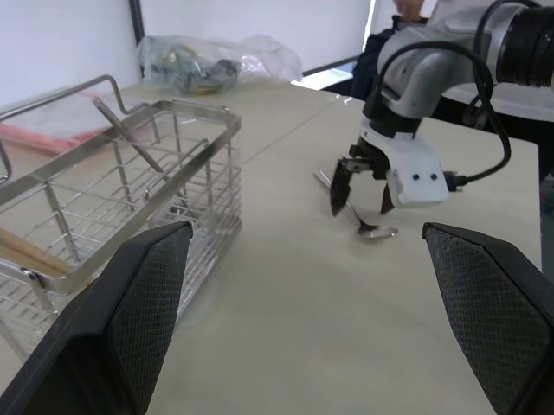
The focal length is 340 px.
Give me the range from the camera to the spot at pixel (537, 207). [centimetres]
around 45.0cm
what's the gap in depth from the spot at pixel (144, 352) to the spot at pixel (164, 185)
[centimetres]
around 14.5cm
Say the depth of the spot at pixel (113, 367). [centimetres]
around 5.9cm
What's the distance from my viewpoint to the spot at pixel (177, 304)? [centimetres]
around 8.8cm
Tell which is farther away: the spot at pixel (533, 224) or the spot at pixel (188, 180).
the spot at pixel (533, 224)
Distance from the spot at pixel (533, 224) to the spot at pixel (113, 367)? [centimetres]
around 50.1cm
Please estimate how far the spot at pixel (188, 180) lies from the spot at pixel (164, 185). [centimetres]
around 2.3cm
